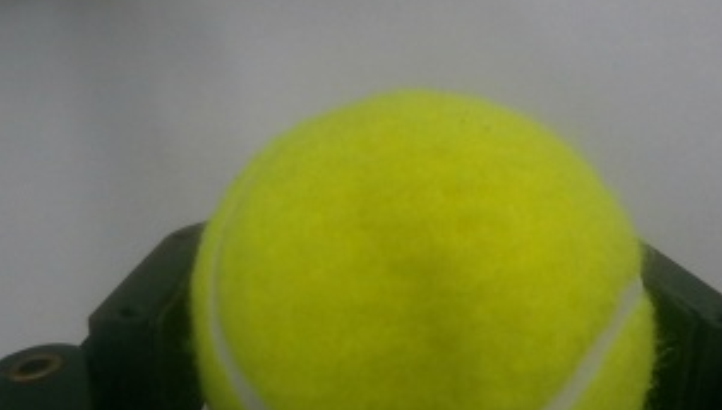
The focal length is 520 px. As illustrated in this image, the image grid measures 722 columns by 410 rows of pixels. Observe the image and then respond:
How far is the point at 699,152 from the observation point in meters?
0.145

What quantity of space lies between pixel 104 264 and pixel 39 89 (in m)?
0.073

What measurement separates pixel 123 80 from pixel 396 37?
0.090 meters

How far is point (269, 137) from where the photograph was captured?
154mm

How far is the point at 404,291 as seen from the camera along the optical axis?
6.7 cm

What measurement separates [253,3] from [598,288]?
0.512 feet

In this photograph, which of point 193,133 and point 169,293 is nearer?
point 169,293

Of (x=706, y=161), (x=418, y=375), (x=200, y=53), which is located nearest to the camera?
(x=418, y=375)

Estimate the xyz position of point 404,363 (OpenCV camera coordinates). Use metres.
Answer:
(0.005, 0.020, 0.064)

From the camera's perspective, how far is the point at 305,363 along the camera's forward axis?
0.212 ft

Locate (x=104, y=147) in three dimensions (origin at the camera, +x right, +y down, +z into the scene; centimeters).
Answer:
(-7.7, -1.7, 15.5)

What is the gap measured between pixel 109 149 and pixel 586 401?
143 mm

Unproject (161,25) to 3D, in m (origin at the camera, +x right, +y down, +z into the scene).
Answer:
(-0.069, -0.062, 0.181)

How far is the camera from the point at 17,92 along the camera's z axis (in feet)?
0.553

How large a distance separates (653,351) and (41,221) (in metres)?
0.149

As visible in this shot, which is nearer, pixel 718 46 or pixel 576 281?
pixel 576 281

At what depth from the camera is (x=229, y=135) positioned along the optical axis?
0.509 feet

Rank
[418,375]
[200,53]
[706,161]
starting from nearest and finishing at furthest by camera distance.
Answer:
[418,375], [706,161], [200,53]

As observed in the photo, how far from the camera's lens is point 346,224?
2.72 inches

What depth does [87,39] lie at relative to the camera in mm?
179

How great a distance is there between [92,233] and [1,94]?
0.225 feet

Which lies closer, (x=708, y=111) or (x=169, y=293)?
(x=169, y=293)

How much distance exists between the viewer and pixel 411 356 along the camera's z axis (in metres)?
0.065
